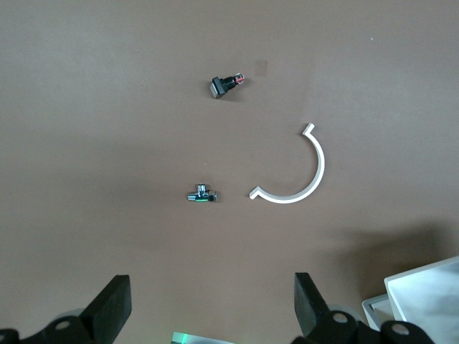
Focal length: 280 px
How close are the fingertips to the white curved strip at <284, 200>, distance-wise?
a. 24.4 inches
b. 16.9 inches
b
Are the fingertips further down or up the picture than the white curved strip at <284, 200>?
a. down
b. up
a
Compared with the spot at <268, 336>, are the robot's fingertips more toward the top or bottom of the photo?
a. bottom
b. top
b
